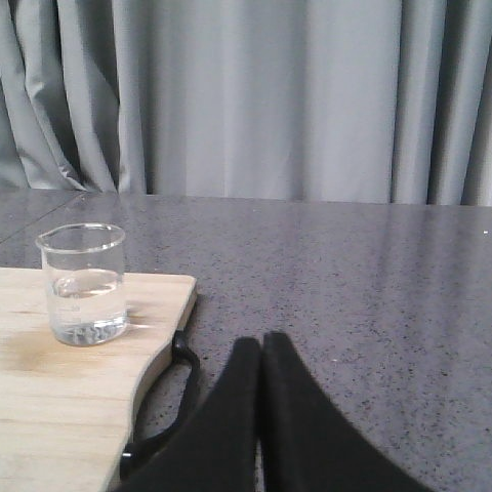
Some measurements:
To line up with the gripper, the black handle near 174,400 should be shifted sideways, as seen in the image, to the right.
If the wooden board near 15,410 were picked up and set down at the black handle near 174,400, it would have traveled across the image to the right.
